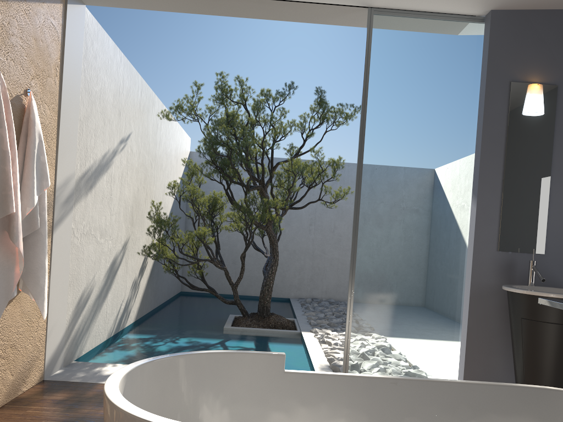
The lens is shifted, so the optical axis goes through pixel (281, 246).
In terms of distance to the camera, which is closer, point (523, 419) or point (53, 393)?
point (523, 419)

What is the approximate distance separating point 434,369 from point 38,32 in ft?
12.3

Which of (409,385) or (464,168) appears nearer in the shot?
(409,385)

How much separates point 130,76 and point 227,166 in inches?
57.1

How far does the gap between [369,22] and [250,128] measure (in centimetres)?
301

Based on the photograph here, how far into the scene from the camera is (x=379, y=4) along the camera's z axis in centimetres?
365

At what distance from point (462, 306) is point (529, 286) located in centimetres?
50

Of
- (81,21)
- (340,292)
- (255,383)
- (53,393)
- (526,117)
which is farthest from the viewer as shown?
(340,292)

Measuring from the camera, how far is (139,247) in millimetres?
6213

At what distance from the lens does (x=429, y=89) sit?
374cm

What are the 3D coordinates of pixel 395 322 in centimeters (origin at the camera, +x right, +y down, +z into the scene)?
(88, 59, 377)

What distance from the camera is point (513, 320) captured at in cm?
328

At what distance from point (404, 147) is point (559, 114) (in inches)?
46.1

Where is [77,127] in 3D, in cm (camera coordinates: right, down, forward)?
(-168, -98, 400)

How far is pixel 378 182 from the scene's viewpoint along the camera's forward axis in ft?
12.3

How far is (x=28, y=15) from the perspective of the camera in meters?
3.12

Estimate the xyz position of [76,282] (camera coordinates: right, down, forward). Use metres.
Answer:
(-1.78, 0.32, 4.22)

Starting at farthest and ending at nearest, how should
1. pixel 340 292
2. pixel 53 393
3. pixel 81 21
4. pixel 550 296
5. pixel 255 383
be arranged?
1. pixel 340 292
2. pixel 81 21
3. pixel 53 393
4. pixel 550 296
5. pixel 255 383

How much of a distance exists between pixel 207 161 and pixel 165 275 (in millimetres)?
2706

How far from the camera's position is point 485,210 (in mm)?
3656

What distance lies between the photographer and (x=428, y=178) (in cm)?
375

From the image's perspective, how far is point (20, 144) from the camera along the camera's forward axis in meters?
3.10
